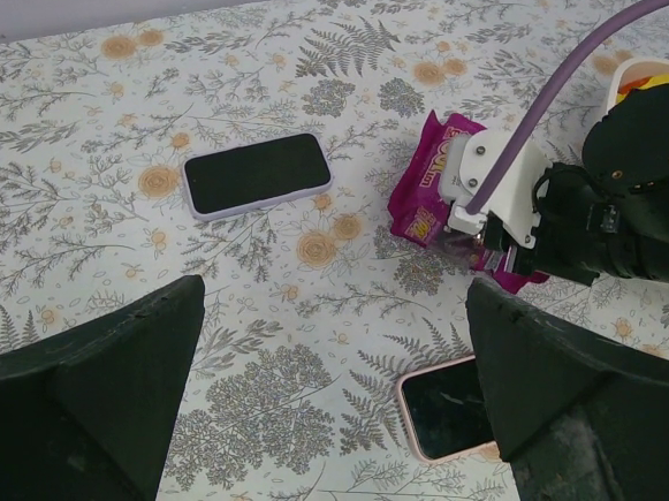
Question: The pink-cased phone @ (413, 443), left or right of the fingertips, and how much? A rough figure will do.
Answer: Right by 67 mm

Question: Suppose you drive the end effector forward by 10 mm. Would you still come up short of the pink-cased phone @ (413, 443)?
Answer: Yes

